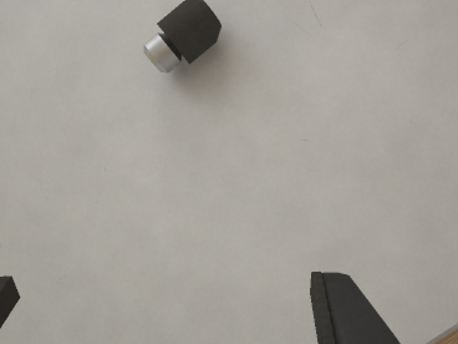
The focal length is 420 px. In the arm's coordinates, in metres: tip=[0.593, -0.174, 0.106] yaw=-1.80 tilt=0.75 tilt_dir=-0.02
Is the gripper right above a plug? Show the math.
Plug: at (183, 35)
Spot straight below the gripper: (251, 271)
Error right in the picture ≈ -0.027 m
Error up in the picture ≈ 0.110 m
Picture right, in the arm's axes = (cos(yaw), sin(yaw)) = (cos(-1.80), sin(-1.80)) = (-0.227, -0.974)
Picture up, in the arm's axes = (-sin(yaw), cos(yaw)) = (0.974, -0.227)
Move = error right × picture right + error up × picture up = -0.027 × (-0.227, -0.974) + 0.110 × (0.974, -0.227) = (0.113, 0.001) m
Target = tip + move = (0.593, -0.174) + (0.113, 0.001) = (0.706, -0.173) m
Length of the move = √(0.113² + 0.001²) = 0.113 m
Lined up (within 0.02 m)? 0.113 ≥ 0.02, so no
